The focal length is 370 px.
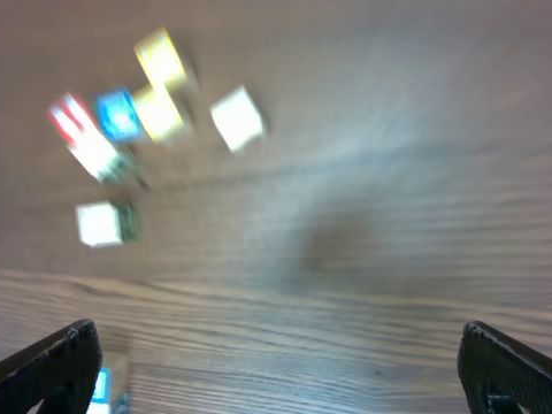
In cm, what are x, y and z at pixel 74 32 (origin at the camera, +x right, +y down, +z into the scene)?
(-18.3, -15.8, 33.5)

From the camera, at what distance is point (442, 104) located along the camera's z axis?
0.279 meters

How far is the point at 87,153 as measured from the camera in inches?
11.75

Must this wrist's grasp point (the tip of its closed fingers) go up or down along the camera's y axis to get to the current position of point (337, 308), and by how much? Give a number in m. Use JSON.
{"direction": "down", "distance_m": 0.046}

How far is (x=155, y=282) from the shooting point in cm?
32.3

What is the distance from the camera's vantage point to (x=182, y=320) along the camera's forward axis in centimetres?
31.9

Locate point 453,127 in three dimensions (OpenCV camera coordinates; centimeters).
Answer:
(13.3, -6.0, 27.7)

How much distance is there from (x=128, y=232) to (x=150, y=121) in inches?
3.84

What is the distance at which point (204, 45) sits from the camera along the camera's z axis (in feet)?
1.024

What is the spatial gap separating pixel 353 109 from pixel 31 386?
268 mm

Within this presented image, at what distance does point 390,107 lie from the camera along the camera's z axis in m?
0.285

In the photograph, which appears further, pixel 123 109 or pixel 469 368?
pixel 123 109

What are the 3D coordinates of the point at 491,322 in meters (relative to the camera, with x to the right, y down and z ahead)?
(0.160, 0.086, 0.274)

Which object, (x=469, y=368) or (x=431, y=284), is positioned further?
(x=431, y=284)

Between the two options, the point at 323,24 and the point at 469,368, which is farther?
the point at 323,24

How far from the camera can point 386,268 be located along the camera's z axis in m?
0.288

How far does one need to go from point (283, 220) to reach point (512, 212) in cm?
17.0

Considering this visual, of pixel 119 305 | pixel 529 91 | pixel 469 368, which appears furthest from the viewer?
pixel 119 305

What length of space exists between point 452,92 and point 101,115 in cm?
27.2

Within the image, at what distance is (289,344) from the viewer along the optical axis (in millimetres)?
302

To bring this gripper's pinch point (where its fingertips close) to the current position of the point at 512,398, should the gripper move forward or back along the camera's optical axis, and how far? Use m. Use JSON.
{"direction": "back", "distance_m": 0.018}

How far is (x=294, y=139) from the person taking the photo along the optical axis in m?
0.299

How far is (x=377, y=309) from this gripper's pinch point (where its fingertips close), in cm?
21.5

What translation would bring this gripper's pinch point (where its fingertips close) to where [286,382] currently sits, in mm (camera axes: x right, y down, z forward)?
(9, 108, 208)

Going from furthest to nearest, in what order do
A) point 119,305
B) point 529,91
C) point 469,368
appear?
1. point 119,305
2. point 529,91
3. point 469,368

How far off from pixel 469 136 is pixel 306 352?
0.209m

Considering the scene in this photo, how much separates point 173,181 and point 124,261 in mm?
84
